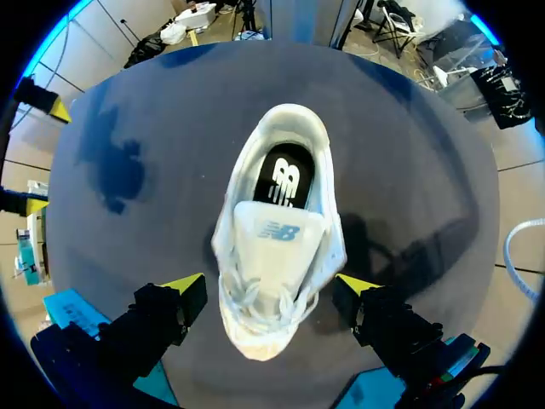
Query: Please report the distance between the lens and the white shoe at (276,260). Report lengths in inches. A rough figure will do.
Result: I'd say 5 in.
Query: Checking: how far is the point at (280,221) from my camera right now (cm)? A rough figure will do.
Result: Its depth is about 13 cm.
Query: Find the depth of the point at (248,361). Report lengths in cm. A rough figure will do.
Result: The camera is 22 cm from the point at (248,361).
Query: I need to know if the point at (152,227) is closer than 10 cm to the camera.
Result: no
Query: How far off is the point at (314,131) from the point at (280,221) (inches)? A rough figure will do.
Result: That's roughly 3 in.
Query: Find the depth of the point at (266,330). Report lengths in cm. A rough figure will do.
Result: It's 14 cm away.
